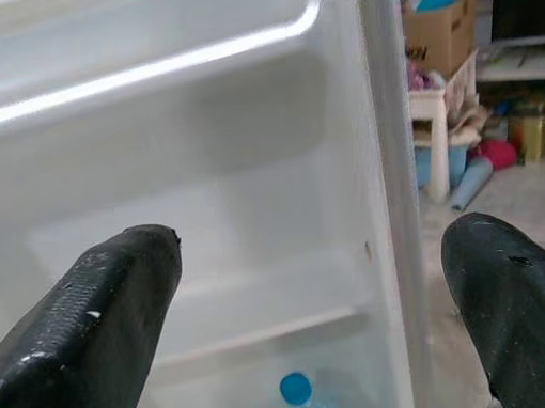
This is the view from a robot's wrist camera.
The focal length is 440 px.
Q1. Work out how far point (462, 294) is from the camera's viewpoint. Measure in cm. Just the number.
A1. 8.9

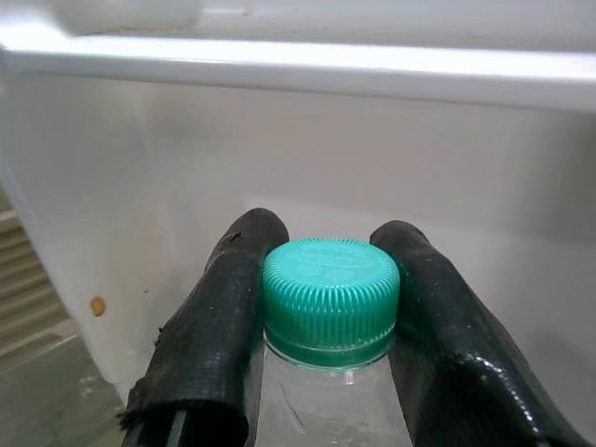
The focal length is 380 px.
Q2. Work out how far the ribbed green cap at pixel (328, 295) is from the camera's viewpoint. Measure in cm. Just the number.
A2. 6.6

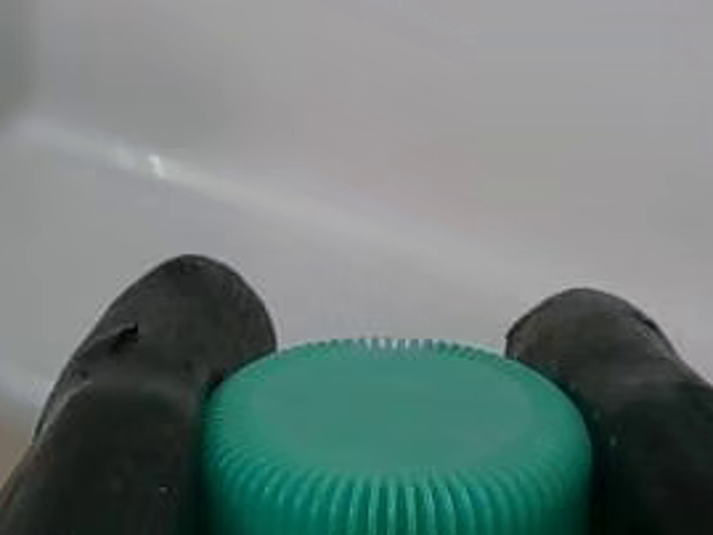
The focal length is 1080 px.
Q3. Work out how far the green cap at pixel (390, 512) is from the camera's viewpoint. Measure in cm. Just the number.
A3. 6.8

